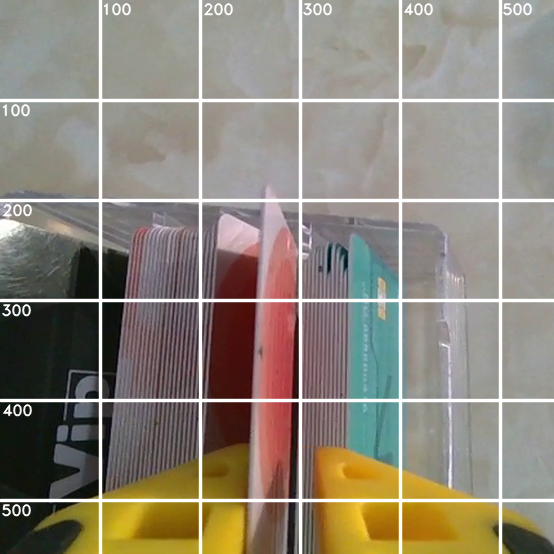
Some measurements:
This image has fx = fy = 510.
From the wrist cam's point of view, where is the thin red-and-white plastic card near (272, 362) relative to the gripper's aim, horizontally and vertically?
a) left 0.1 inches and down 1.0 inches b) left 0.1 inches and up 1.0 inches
b)
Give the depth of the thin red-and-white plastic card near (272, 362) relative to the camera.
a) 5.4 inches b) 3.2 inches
b)
